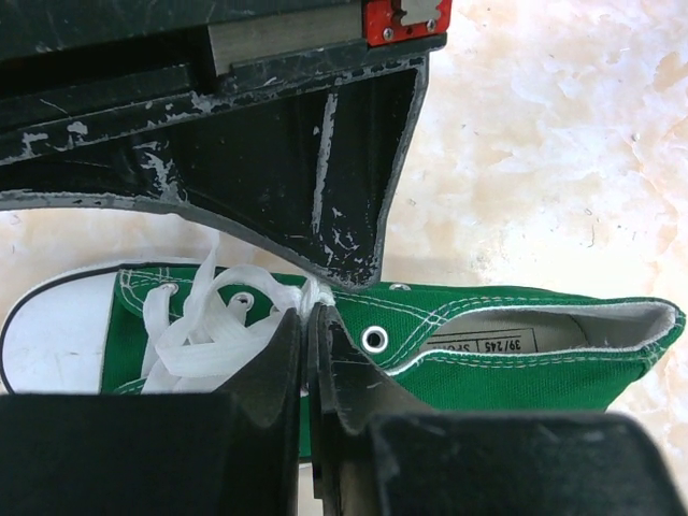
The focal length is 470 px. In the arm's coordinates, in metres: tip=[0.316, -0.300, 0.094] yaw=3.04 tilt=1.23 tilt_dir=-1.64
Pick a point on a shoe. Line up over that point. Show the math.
Shoe: at (487, 348)
Where the gripper would land: (331, 356)
Offset right in the image ≈ 0.063 m
Offset up in the image ≈ -0.006 m
Image right, in the arm's axes = (cos(yaw), sin(yaw)) = (cos(3.04), sin(3.04)) = (-0.995, 0.101)
Image up, in the arm's axes = (-sin(yaw), cos(yaw)) = (-0.101, -0.995)
Move = offset right × image right + offset up × image up = 0.063 × (-0.995, 0.101) + (-0.006) × (-0.101, -0.995) = (-0.062, 0.012) m
Target = tip + move = (0.316, -0.300) + (-0.062, 0.012) = (0.254, -0.288) m
Length of the move = √((-0.062)² + 0.012²) = 0.063 m
Lined up already (within 0.02 m)? 0.063 ≥ 0.02, so no
